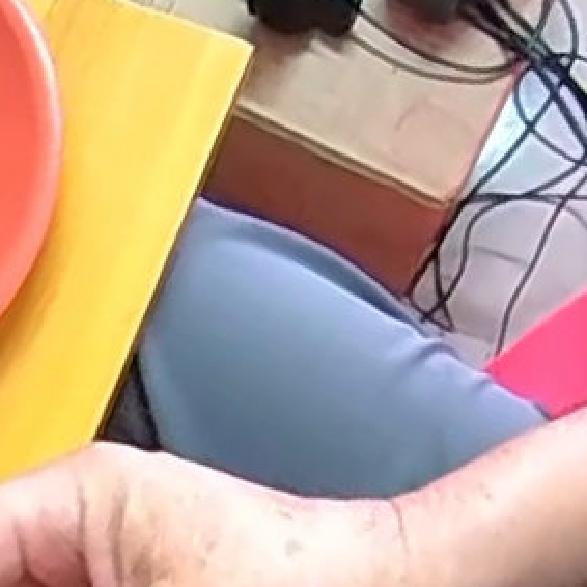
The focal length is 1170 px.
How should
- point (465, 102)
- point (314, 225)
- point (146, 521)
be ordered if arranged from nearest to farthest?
1. point (146, 521)
2. point (465, 102)
3. point (314, 225)

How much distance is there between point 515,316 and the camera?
0.93m

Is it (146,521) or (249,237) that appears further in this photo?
(249,237)

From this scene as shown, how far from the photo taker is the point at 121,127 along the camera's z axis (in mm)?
417

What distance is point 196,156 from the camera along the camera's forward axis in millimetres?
417

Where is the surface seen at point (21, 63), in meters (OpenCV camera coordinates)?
(-0.093, -0.079, 0.396)

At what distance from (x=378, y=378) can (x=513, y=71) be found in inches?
13.54

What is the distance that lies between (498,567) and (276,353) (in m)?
0.16

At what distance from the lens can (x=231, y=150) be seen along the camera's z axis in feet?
2.58

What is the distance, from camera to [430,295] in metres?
0.91

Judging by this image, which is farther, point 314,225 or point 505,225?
point 505,225

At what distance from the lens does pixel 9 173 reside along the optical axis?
0.39m

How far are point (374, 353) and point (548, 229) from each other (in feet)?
1.64

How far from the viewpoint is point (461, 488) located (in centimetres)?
30.2

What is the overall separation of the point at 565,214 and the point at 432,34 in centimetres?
26.7

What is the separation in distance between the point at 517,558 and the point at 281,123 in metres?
0.45

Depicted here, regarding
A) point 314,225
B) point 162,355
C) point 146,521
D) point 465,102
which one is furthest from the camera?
point 314,225

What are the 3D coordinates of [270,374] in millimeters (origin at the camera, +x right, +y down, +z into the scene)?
(-8, 29, 427)

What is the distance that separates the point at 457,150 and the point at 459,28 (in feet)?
0.26

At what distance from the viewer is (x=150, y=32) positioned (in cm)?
42.2

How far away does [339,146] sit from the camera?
706mm

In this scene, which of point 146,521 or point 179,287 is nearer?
point 146,521

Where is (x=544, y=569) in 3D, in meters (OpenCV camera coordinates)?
(0.062, 0.068, 0.297)
